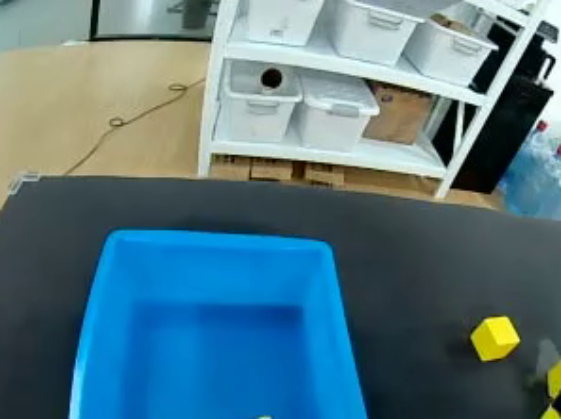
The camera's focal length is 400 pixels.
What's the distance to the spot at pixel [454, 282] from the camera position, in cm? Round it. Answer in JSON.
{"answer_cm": 39}

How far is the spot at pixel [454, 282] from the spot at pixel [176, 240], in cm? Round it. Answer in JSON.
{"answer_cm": 28}

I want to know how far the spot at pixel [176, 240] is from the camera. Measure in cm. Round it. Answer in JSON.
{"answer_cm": 29}

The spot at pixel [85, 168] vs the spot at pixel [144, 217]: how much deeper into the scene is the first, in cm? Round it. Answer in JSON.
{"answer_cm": 116}

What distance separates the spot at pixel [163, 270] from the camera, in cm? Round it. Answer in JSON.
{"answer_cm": 30}

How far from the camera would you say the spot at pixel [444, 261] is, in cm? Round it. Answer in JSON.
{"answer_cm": 41}

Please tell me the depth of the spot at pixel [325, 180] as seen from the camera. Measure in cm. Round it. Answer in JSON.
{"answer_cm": 168}

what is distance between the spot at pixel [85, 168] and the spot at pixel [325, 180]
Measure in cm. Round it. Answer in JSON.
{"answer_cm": 104}

